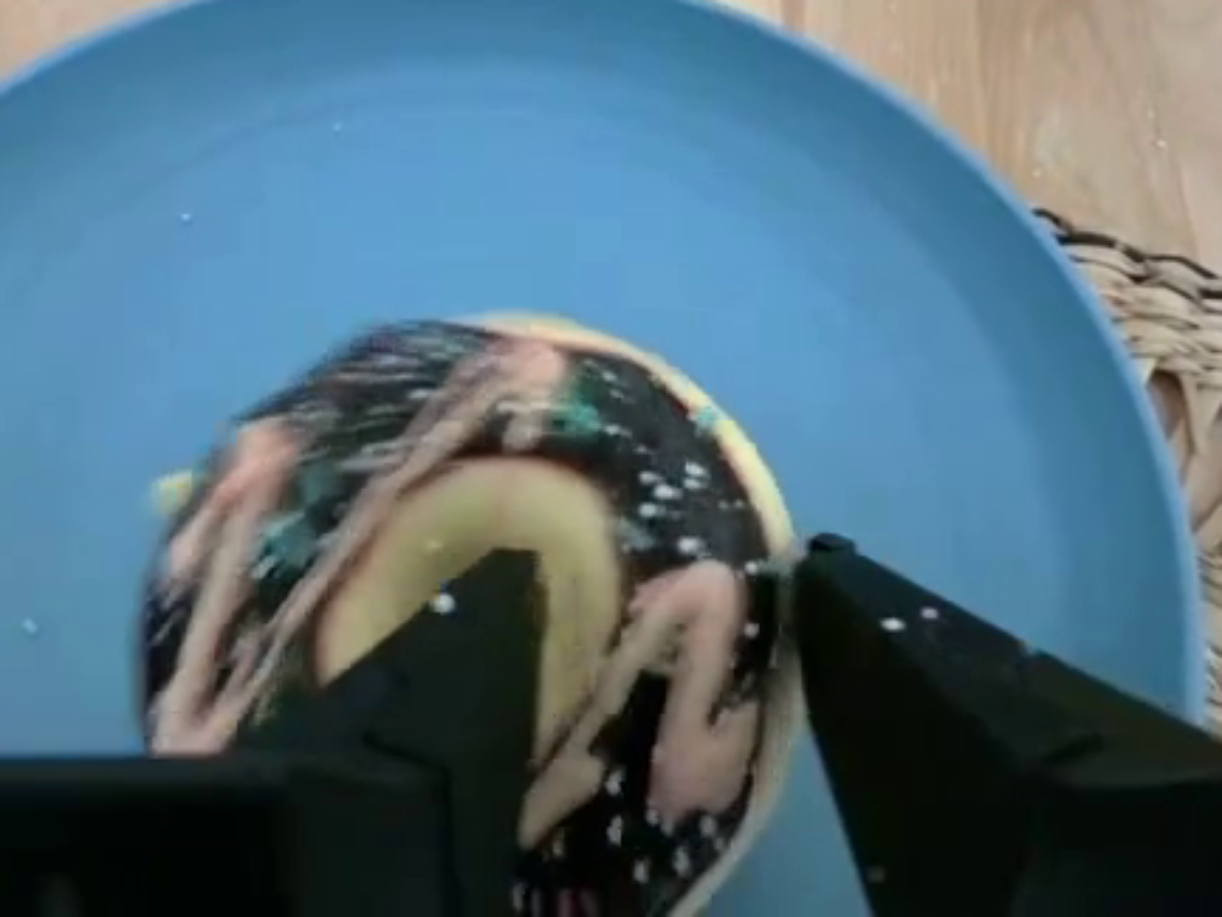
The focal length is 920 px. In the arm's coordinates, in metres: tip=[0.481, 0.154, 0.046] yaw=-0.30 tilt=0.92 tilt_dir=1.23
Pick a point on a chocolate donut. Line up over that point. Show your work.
Chocolate donut: at (673, 500)
Going straight down, the gripper lands at: (672, 575)
Offset right in the picture ≈ -0.001 m
Offset up in the picture ≈ 0.004 m
Picture right, in the arm's axes = (cos(yaw), sin(yaw)) = (cos(-0.30), sin(-0.30)) = (0.955, -0.296)
Picture up, in the arm's axes = (-sin(yaw), cos(yaw)) = (0.296, 0.955)
Move = offset right · picture right + offset up · picture up = -0.001 · (0.955, -0.296) + 0.004 · (0.296, 0.955) = (0.000, 0.004) m
New position = tip + move = (0.481, 0.154) + (0.000, 0.004) = (0.481, 0.158) m
Distance to move = √(0.000² + 0.004²) = 0.004 m
Lined up already (within 0.02 m)? 0.004 < 0.02, so yes
